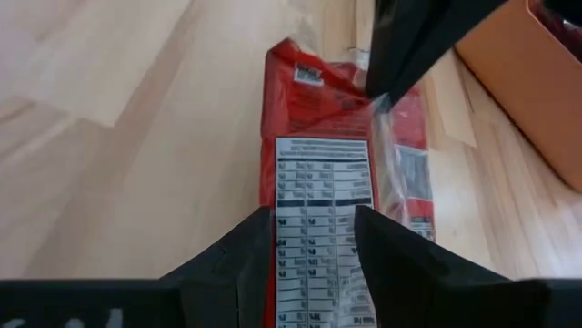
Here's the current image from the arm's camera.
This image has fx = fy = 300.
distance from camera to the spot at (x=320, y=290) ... 10.2 cm
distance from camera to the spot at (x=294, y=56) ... 12.1 cm
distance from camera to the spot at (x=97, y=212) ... 11.9 cm
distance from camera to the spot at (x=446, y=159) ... 24.4 cm
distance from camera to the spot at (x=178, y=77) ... 16.9 cm
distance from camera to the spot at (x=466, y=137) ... 27.6 cm
